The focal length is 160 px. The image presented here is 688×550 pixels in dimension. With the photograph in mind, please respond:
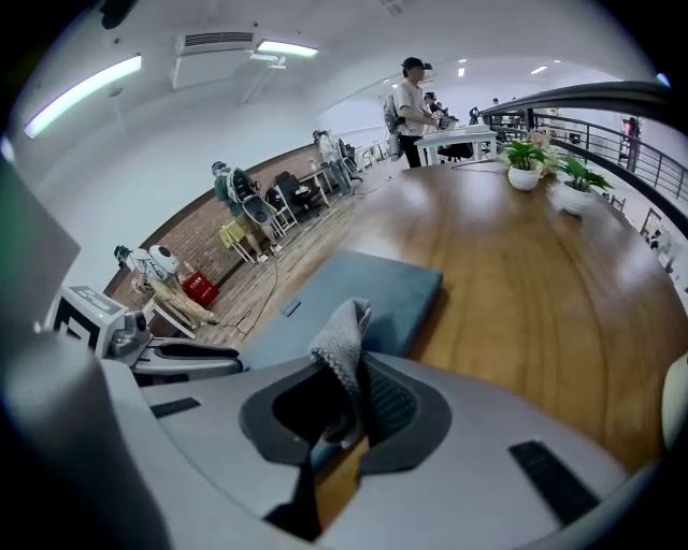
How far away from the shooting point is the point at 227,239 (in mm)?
2309

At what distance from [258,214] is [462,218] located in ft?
7.873

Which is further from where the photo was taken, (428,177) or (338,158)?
(338,158)

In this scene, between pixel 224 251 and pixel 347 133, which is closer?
pixel 224 251

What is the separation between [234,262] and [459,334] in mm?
3271

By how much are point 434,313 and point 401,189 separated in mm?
367

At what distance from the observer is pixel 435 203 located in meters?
0.274

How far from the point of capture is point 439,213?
0.804 ft

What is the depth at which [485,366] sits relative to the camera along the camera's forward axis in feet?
0.278

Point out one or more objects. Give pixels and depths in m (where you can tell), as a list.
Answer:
- notebook (355, 295)
- cloth (344, 338): 0.084 m

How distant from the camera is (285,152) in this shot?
2879 millimetres

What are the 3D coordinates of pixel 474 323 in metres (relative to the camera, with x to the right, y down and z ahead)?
(0.101, 0.043, 0.110)

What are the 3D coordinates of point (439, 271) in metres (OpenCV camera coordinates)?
(0.096, 0.000, 0.163)

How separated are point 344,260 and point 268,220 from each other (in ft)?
7.821

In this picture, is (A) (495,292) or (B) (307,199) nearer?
(A) (495,292)

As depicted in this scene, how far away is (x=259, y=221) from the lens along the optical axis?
2029 mm

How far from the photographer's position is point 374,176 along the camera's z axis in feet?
12.326

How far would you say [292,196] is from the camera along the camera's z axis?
2.934m
